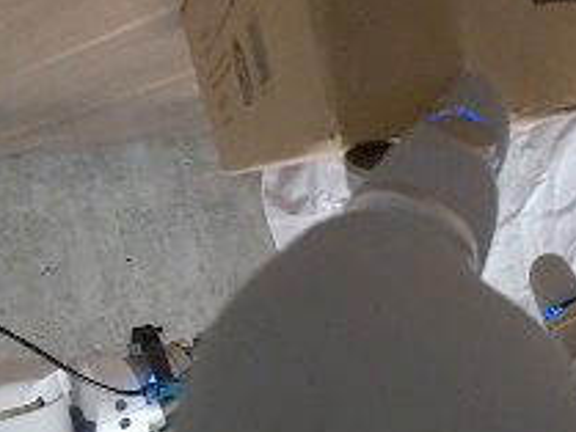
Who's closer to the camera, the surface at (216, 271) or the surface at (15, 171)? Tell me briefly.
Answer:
The surface at (15, 171).
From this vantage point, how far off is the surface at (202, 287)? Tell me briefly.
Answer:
114.4 centimeters or so.
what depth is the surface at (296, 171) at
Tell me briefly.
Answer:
It's 114.7 centimeters away.
